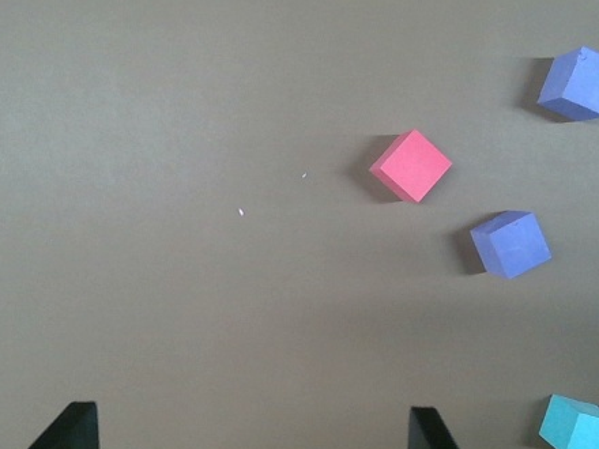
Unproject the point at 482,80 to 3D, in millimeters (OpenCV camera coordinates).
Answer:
(227, -178, 662)

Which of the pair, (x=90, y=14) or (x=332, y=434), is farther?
(x=332, y=434)

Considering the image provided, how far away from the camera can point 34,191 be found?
2.070 ft

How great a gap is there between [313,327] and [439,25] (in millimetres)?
406

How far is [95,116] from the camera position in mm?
630

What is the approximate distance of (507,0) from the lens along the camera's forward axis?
25.85 inches

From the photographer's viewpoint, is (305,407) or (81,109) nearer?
(81,109)

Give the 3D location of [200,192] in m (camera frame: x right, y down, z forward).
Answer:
(-0.121, -0.039, 0.646)

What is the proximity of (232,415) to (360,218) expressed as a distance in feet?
0.988

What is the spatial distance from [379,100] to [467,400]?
1.334 ft

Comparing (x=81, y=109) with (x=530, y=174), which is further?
(x=530, y=174)

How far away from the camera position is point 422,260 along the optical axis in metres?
0.674

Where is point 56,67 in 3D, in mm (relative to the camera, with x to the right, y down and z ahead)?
(-290, -187, 622)

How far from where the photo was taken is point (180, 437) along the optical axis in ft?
2.192

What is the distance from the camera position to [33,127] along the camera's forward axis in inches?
24.61

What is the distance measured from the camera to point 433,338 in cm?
68.3

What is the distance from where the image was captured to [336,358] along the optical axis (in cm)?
67.6

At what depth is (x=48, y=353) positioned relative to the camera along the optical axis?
2.123ft

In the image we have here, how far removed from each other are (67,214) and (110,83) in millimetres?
167

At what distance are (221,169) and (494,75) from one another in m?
0.359

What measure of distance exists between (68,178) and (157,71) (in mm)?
169
